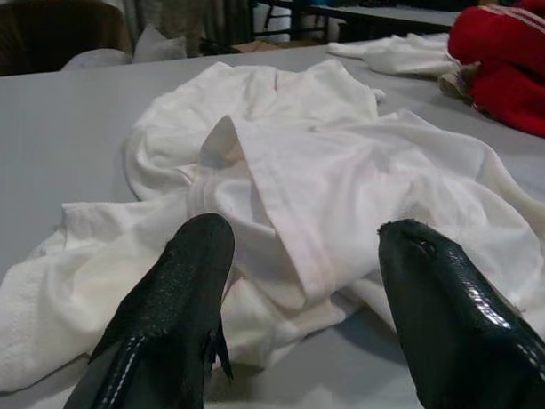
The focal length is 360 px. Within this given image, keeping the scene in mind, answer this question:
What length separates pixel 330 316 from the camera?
0.542 feet

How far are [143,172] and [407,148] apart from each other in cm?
20.1

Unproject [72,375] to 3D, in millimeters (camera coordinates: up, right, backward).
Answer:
(-76, -89, -159)

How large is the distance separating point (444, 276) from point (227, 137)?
0.155 meters

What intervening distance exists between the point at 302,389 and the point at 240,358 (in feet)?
0.103

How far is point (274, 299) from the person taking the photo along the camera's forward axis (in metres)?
0.153

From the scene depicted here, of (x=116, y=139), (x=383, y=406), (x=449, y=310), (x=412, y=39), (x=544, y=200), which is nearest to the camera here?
(x=449, y=310)

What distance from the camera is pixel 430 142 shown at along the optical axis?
0.266 meters

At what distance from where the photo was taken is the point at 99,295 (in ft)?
0.575

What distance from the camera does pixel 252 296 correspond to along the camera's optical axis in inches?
6.38

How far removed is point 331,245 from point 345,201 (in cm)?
3.3

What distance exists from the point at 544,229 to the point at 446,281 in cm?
20.7

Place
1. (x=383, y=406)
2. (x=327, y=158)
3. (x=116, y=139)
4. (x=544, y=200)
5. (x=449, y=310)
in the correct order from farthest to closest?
(x=116, y=139)
(x=544, y=200)
(x=327, y=158)
(x=383, y=406)
(x=449, y=310)

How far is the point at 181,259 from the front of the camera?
7.5 cm

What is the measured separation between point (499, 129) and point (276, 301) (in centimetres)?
36.8

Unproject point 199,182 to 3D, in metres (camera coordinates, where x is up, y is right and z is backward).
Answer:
(0.012, -0.042, -0.207)

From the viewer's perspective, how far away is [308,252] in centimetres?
14.9

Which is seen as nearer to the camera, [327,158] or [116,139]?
[327,158]

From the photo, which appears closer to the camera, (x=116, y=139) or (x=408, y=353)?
(x=408, y=353)

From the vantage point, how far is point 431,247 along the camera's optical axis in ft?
0.251

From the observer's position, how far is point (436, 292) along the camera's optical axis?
6.9 centimetres

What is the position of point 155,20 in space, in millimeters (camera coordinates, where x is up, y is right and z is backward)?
(650, -413, -1269)

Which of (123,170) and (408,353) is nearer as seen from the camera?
(408,353)
